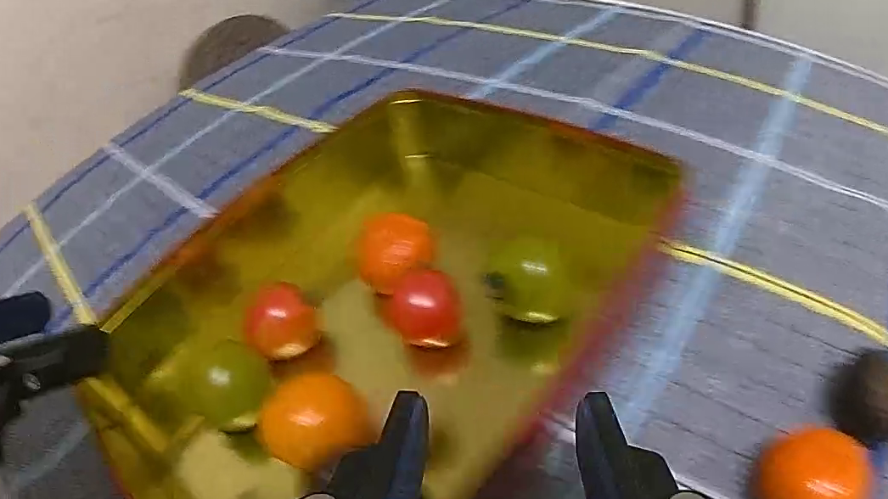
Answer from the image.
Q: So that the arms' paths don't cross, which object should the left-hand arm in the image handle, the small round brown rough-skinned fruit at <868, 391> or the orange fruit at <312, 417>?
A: the orange fruit
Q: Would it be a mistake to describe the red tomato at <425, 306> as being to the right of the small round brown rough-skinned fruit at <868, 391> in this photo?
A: yes
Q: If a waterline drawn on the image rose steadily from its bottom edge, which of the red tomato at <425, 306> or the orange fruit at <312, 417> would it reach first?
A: the orange fruit
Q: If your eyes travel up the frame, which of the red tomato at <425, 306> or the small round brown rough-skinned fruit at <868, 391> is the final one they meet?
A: the red tomato
